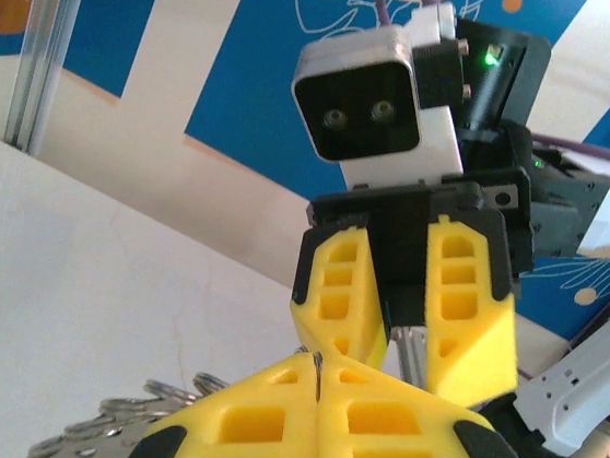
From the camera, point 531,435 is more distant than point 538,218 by 18.6 centimetres.
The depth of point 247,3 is 60.1 centimetres.
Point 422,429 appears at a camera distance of 6.5 centimetres.
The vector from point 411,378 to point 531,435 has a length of 24.9 centimetres.
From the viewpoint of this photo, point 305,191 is 70.7 centimetres away.
